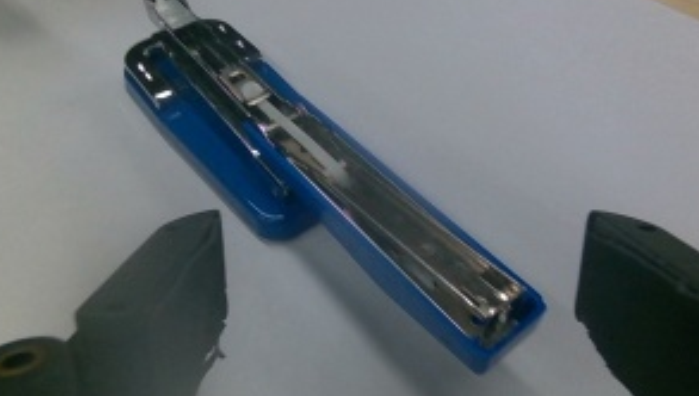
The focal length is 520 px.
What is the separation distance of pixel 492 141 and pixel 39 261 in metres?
0.180

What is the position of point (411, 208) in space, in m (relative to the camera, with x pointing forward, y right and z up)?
(0.149, 0.018, -0.003)

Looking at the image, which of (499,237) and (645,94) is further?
(645,94)

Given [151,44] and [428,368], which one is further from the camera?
[151,44]

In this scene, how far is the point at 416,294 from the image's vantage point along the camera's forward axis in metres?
0.135

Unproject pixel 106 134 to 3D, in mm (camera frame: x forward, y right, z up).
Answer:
(229, -107, 28)

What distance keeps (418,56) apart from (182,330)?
8.39 inches

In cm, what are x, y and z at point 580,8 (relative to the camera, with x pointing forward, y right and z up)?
(28.2, 12.6, 10.3)

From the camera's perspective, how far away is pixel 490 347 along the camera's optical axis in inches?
4.83

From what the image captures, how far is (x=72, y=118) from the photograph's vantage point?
0.778 ft

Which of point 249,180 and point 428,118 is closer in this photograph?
point 249,180

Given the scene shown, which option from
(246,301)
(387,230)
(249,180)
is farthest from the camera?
(249,180)

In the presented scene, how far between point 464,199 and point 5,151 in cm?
19.5

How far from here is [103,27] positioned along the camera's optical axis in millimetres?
287

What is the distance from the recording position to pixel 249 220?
187 mm

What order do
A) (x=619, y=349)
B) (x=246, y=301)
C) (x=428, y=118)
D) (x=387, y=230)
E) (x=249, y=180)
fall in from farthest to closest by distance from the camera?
(x=428, y=118), (x=249, y=180), (x=246, y=301), (x=387, y=230), (x=619, y=349)

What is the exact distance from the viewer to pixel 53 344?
6.5cm

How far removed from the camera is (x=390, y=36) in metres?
0.270

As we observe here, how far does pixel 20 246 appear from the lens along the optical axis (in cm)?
19.0

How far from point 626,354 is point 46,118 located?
0.248 m

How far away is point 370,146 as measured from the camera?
21.7 centimetres

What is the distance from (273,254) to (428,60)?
0.131m
